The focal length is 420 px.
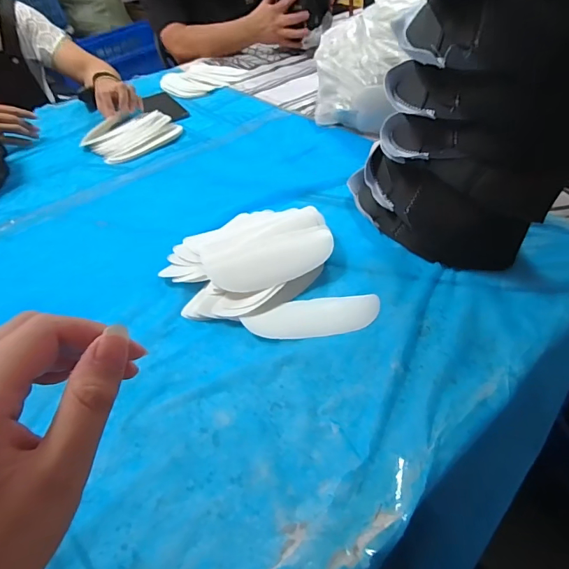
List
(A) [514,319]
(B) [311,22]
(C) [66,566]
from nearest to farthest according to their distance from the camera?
(C) [66,566] → (A) [514,319] → (B) [311,22]

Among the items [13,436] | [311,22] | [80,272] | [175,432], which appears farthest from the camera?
[311,22]

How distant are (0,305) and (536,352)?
67.7 cm

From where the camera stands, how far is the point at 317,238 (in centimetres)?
57.4

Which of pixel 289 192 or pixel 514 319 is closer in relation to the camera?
pixel 514 319

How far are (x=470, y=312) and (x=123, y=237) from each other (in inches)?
19.82

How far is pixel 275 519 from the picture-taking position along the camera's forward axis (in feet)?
1.144

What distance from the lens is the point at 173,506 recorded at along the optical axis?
36.9 cm

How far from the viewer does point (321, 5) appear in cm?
116.8

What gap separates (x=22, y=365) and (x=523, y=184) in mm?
522

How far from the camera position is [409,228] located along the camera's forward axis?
23.05 inches

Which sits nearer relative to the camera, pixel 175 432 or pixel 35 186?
pixel 175 432

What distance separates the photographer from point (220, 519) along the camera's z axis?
1.176ft

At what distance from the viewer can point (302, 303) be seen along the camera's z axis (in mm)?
524

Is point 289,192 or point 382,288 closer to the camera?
point 382,288

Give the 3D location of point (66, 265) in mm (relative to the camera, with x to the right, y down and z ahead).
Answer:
(-309, -24, 628)

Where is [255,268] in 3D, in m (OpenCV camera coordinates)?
(-0.035, -0.018, 0.547)

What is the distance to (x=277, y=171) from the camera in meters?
0.766

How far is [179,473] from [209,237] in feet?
1.074

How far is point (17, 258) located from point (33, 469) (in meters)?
0.598

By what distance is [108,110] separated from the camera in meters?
0.930

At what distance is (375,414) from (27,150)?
881mm

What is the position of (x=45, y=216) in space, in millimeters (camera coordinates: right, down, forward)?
(-390, -109, 732)
